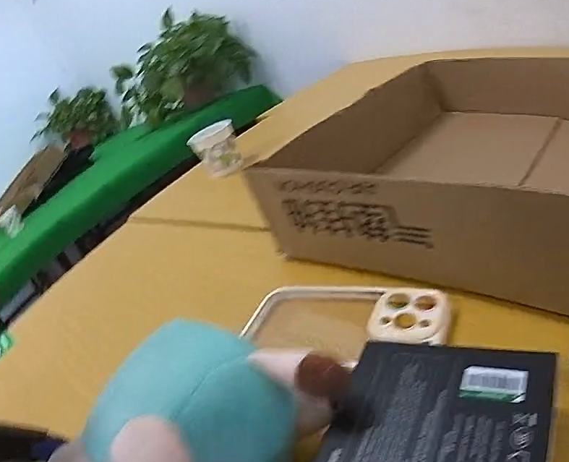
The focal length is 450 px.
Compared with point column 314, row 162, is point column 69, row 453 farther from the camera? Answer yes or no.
No

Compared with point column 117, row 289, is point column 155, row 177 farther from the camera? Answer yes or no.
Yes

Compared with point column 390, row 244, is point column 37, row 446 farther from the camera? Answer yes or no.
No

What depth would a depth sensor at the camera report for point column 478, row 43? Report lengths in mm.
902 mm

